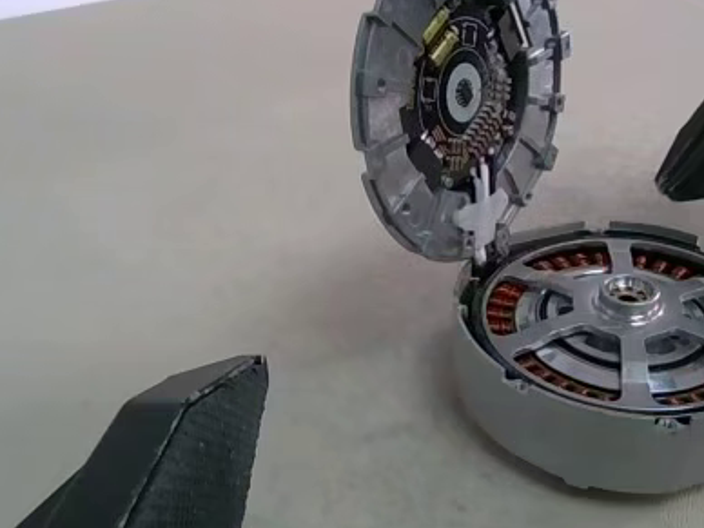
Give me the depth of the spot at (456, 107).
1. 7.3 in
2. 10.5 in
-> 1. 7.3 in
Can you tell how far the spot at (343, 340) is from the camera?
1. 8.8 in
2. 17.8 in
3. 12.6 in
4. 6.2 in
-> 1. 8.8 in
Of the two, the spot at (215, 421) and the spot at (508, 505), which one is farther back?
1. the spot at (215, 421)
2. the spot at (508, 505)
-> 2. the spot at (508, 505)
